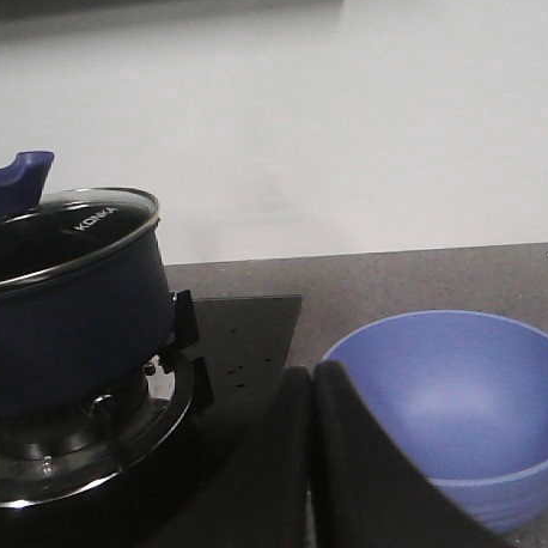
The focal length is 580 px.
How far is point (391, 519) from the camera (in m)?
0.065
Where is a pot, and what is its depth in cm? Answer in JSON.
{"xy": [52, 303], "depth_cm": 31.9}
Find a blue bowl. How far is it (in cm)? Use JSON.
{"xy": [485, 401], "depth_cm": 38.8}
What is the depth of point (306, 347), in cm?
50.7
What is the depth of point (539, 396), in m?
0.356
